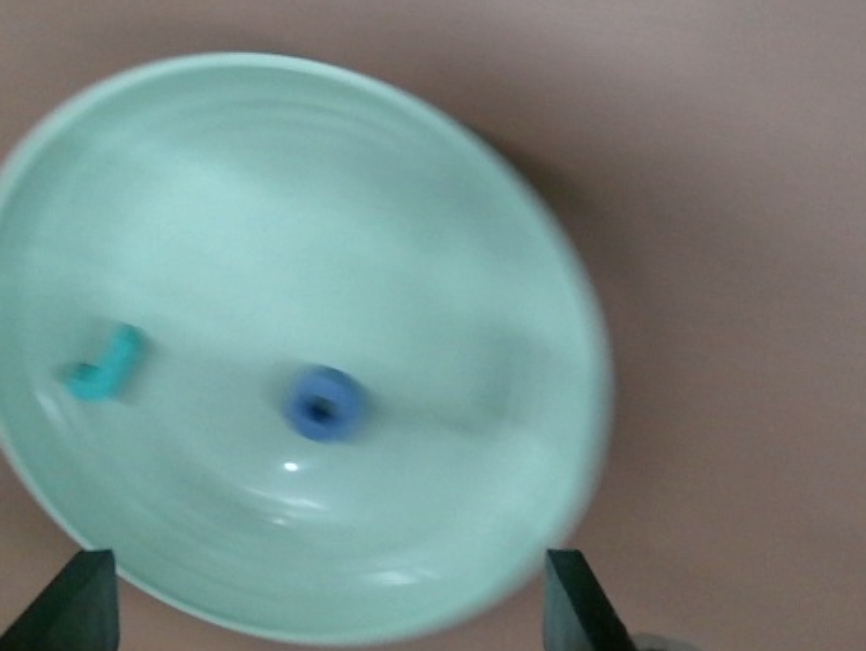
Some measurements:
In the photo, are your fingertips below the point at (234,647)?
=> No.
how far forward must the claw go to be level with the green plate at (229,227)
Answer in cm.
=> Looks like 7cm.
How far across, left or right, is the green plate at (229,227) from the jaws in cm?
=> Just about 4cm left.
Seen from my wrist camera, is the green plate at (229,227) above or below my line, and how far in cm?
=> You need 8cm up.
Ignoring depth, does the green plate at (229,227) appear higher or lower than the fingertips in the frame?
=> In the frame, the green plate at (229,227) appears higher than the fingertips.
